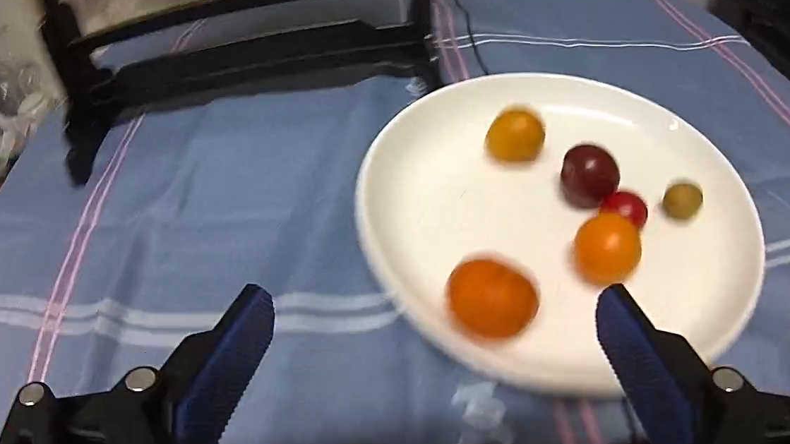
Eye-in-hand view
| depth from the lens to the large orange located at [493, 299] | 18.3 cm |
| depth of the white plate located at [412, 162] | 28.8 cm |
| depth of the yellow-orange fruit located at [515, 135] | 28.9 cm |
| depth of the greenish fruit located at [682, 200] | 25.0 cm |
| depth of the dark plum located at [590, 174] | 25.2 cm |
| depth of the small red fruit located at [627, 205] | 23.7 cm |
